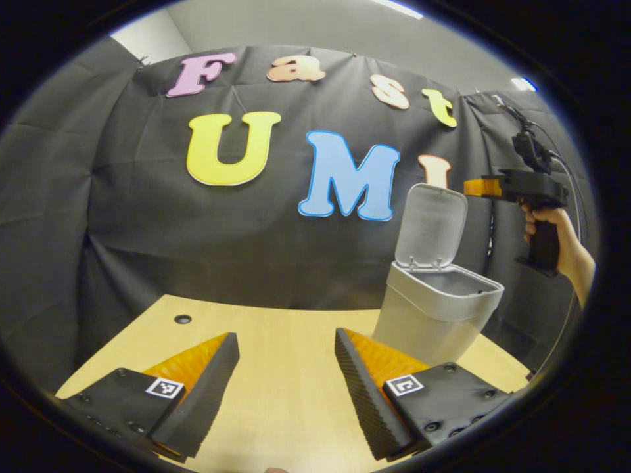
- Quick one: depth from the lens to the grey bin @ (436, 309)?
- About 0.289 metres
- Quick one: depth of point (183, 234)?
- About 0.578 metres
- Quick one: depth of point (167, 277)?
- About 0.594 metres
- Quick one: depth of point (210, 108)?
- About 0.506 metres
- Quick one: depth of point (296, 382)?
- About 0.375 metres
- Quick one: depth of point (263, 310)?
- About 0.684 metres
